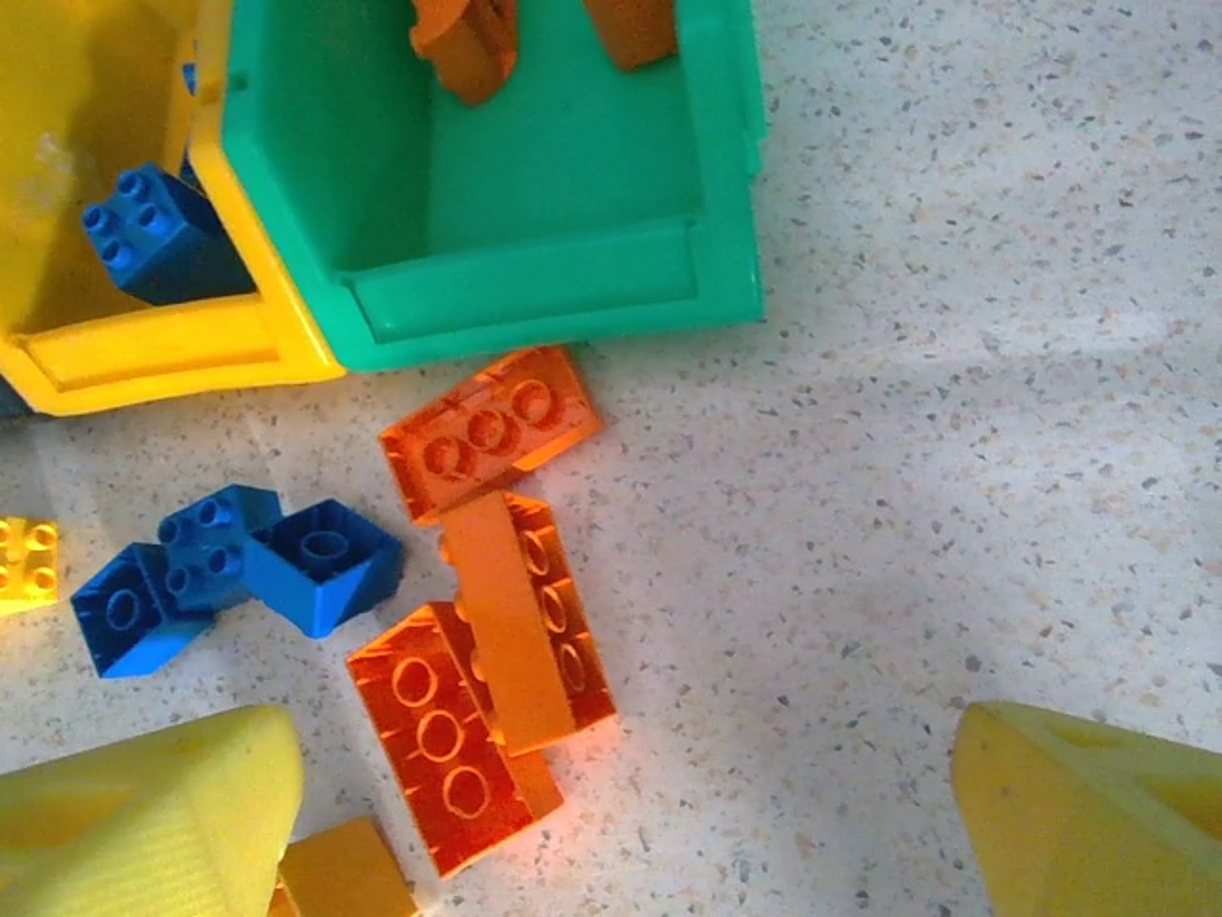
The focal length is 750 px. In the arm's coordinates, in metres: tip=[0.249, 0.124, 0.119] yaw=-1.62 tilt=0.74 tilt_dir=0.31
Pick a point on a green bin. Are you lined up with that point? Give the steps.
Green bin: pixel (556, 295)
Where the gripper would land if it went straight down: (752, 685)
Offset right in the picture ≈ -0.038 m
Offset up in the picture ≈ 0.097 m
Picture right, in the arm's axes = (cos(yaw), sin(yaw)) = (cos(-1.62), sin(-1.62)) = (-0.049, -0.999)
Picture up, in the arm's axes = (-sin(yaw), cos(yaw)) = (0.999, -0.049)
Move = offset right × picture right + offset up × picture up = -0.038 × (-0.049, -0.999) + 0.097 × (0.999, -0.049) = (0.099, 0.033) m
New position = tip + move = (0.249, 0.124) + (0.099, 0.033) = (0.348, 0.157) m
Distance to move = √(0.099² + 0.033²) = 0.104 m
Lined up (within 0.02 m)? 0.104 ≥ 0.02, so no
